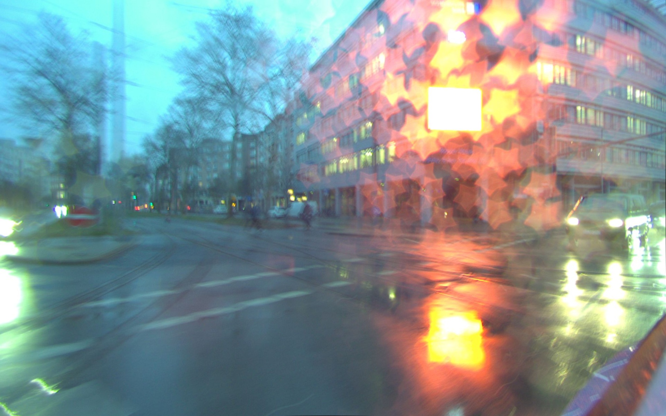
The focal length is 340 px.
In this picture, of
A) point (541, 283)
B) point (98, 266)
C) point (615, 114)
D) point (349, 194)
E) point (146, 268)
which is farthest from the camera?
point (349, 194)

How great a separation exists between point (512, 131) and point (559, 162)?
15.7 feet

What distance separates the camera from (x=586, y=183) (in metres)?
34.1

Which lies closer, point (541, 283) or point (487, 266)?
point (487, 266)

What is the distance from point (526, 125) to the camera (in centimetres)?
3010

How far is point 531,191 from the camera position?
1288 inches

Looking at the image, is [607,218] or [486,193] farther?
[486,193]

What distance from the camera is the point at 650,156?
38.0 meters

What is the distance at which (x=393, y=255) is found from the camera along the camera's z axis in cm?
1028

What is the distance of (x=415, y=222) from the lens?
29513mm

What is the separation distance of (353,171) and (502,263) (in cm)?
3343

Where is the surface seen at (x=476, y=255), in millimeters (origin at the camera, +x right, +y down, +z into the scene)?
(4437, 1478, 10342)

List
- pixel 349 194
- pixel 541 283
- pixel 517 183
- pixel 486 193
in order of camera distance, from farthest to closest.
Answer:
pixel 349 194
pixel 517 183
pixel 486 193
pixel 541 283

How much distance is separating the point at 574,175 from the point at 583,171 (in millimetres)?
918

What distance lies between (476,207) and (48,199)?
29254 mm

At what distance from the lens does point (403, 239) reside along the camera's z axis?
15322 millimetres

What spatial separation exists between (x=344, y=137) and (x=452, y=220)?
20.6m

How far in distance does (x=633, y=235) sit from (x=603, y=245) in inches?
47.0

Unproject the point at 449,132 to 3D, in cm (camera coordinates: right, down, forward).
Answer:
(1044, -597, 2977)

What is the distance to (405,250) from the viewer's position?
37.7 feet

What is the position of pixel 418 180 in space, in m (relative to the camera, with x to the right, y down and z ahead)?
(9.00, -2.31, 34.43)

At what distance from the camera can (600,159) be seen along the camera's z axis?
33.2m

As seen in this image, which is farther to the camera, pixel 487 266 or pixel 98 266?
pixel 98 266
